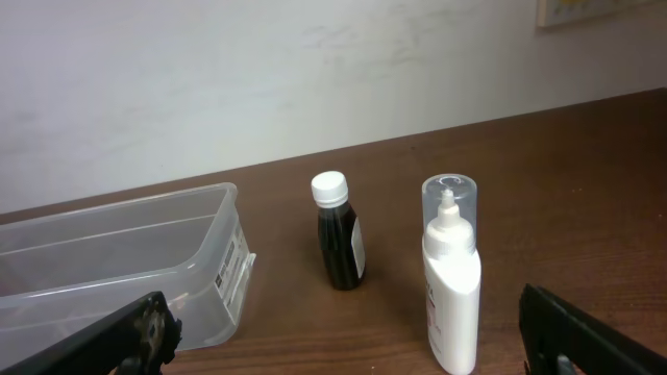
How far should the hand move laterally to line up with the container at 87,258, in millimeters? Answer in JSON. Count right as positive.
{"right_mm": -295}
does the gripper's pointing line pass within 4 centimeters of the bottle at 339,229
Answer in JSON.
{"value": false}
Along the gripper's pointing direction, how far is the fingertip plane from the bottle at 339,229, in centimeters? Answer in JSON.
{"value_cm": 18.2}
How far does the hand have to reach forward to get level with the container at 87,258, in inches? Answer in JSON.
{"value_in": 10.1}
